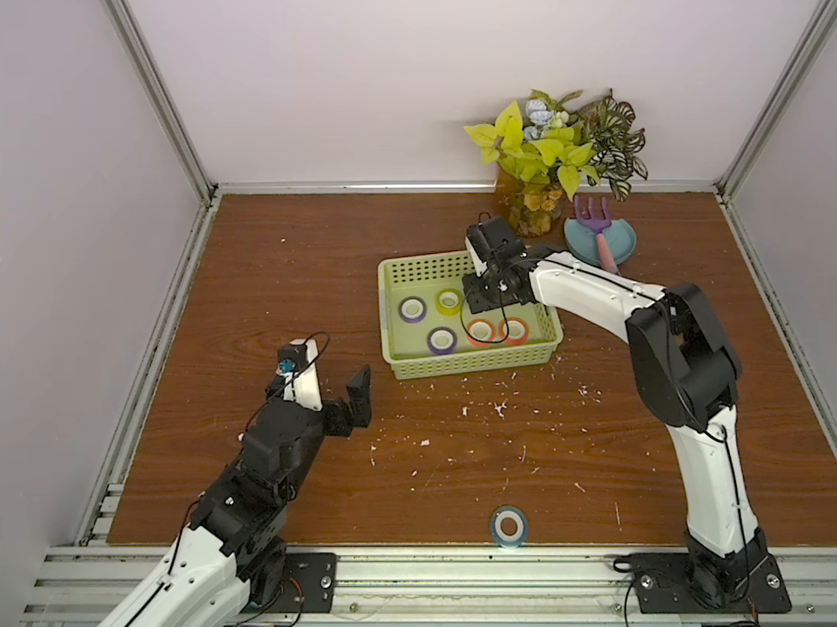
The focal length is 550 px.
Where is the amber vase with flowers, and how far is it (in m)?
(540, 149), 0.931 m
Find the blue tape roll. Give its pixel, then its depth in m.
(509, 523), 0.798 m
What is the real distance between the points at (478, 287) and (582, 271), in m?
0.263
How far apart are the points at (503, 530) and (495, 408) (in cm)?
18.5
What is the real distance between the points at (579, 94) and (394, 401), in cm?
65.0
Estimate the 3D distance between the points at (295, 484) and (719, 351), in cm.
50.1
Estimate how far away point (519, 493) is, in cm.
83.1
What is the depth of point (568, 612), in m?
0.735
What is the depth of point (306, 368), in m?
0.694
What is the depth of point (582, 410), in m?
0.907
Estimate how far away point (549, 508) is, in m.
0.812
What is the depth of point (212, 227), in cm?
118.4
